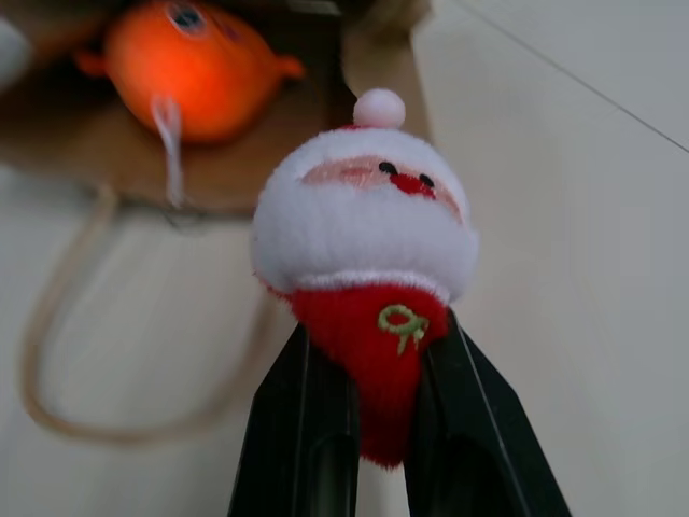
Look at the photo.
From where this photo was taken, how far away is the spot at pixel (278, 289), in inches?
I'd say 3.0 in.
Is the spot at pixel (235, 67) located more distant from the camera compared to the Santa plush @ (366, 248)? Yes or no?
yes
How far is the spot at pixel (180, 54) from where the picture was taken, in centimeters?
Roughly 18.8 cm from the viewpoint.
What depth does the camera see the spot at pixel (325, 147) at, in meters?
I'd say 0.089 m.
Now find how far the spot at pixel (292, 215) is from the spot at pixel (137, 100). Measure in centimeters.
My estimate is 15.6 cm.
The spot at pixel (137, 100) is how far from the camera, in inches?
Depth: 7.5 in.
